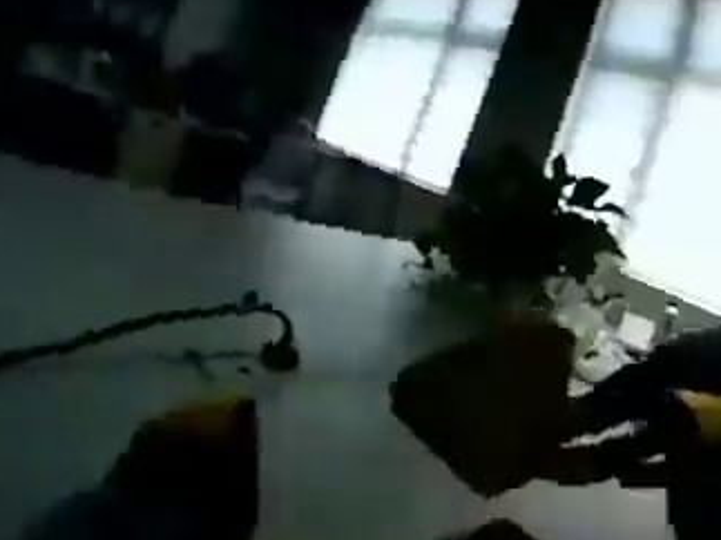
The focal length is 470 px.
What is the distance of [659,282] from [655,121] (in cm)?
91.9

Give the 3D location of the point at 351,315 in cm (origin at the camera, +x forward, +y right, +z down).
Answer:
(66.8, -1.4, 6.5)

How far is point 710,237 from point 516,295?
1.775m

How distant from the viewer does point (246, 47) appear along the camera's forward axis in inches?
176.45

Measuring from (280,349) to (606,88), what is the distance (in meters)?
2.696

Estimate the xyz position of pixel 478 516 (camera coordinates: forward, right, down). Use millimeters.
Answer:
(317, 79, 193)

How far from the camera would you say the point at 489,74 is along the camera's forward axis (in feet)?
9.743

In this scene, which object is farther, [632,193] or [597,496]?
[632,193]

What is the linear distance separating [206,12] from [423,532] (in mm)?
5051

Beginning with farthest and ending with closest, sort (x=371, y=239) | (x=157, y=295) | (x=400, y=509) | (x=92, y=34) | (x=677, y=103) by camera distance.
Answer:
(x=92, y=34)
(x=677, y=103)
(x=371, y=239)
(x=157, y=295)
(x=400, y=509)

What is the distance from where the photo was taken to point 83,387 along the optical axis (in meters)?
0.287

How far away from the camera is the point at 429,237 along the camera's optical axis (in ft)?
3.253

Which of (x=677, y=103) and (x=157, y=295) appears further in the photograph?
(x=677, y=103)

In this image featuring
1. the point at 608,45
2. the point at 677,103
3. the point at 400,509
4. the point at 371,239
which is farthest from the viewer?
the point at 608,45

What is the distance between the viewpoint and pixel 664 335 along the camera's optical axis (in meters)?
1.085

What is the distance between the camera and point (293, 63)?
192.39 inches

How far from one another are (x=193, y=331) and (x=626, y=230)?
96.18 inches

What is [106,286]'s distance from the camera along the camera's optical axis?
438 mm

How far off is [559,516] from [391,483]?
0.481ft

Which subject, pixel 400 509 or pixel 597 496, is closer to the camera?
pixel 400 509

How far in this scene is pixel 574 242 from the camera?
88.7 cm

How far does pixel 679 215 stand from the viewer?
2.032 m

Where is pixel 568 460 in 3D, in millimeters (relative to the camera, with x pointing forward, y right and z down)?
(231, 110, 113)
